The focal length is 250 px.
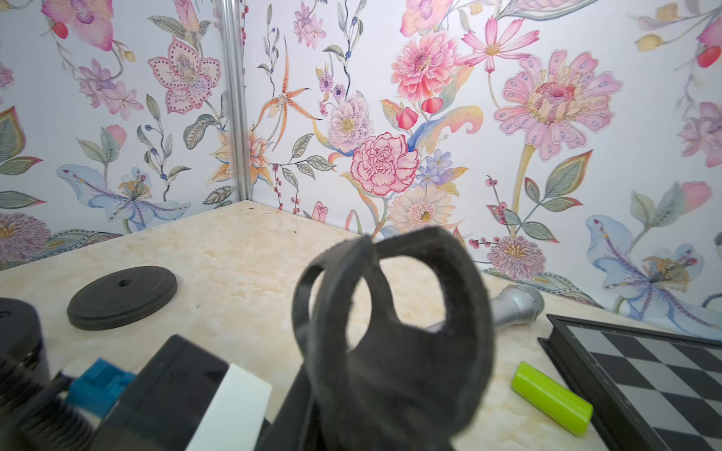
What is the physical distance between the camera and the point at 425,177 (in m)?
0.53

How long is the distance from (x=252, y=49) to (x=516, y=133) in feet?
2.11

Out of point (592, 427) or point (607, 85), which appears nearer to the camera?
point (592, 427)

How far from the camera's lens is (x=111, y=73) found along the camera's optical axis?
48.9 centimetres

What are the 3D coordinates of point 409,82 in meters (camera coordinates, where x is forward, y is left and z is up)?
(0.495, -0.111, 0.245)

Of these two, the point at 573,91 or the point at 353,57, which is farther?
the point at 353,57

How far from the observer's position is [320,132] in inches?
24.43

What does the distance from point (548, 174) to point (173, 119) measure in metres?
0.78

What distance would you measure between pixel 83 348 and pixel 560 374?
53.9 centimetres

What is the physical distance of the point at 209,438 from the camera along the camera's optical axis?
0.08 m

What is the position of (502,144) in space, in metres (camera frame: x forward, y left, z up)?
(0.445, -0.264, 0.118)

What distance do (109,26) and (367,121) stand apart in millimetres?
515

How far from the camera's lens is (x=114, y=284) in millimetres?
349

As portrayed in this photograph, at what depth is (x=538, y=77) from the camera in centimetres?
39.9

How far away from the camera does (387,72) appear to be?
1.674 feet

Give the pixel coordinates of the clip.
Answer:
[390, 332]

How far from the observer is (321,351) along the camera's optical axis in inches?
2.32

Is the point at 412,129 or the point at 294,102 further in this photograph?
the point at 294,102
